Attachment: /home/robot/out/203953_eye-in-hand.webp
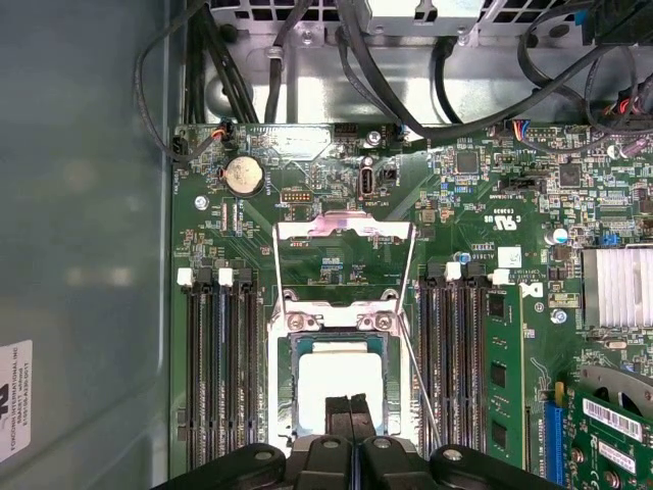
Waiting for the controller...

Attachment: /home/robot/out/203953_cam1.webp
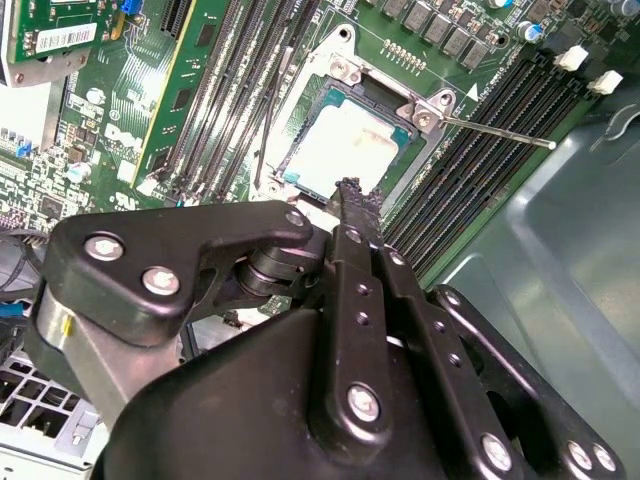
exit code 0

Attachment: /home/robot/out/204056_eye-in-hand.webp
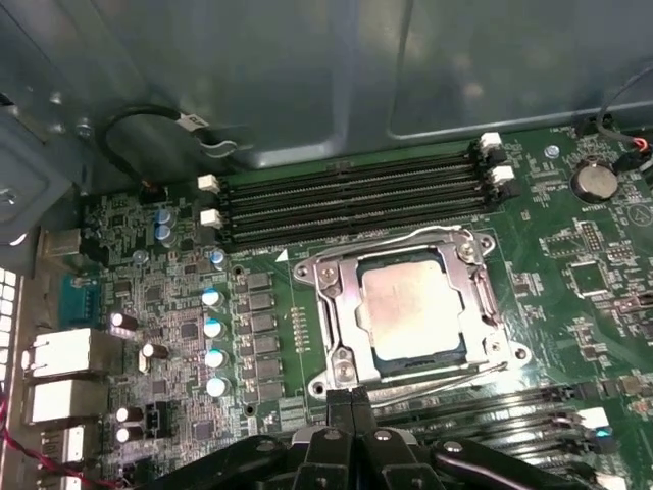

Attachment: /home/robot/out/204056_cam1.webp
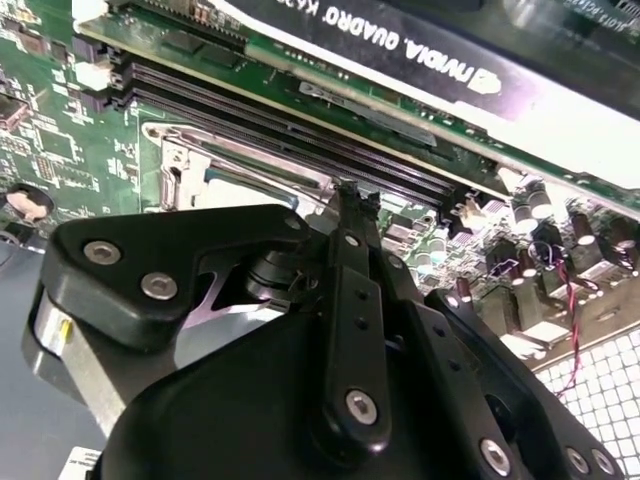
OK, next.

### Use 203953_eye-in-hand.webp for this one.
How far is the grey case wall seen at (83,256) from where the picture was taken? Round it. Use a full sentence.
Judging by eye, the grey case wall seen at (83,256) is 14 centimeters from the camera.

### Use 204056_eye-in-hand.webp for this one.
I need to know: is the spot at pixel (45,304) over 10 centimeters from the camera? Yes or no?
yes

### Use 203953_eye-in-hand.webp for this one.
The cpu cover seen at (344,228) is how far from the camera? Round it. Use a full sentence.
The photo places the cpu cover seen at (344,228) at a depth of 21 centimeters.

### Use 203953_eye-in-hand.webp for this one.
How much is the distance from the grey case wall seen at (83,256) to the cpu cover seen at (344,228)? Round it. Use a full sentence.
The 3D distance between the grey case wall seen at (83,256) and the cpu cover seen at (344,228) comes to 12 centimeters.

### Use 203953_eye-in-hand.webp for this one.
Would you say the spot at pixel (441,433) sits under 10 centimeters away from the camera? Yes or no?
no

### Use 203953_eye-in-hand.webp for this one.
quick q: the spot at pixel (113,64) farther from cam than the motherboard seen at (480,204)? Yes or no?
no

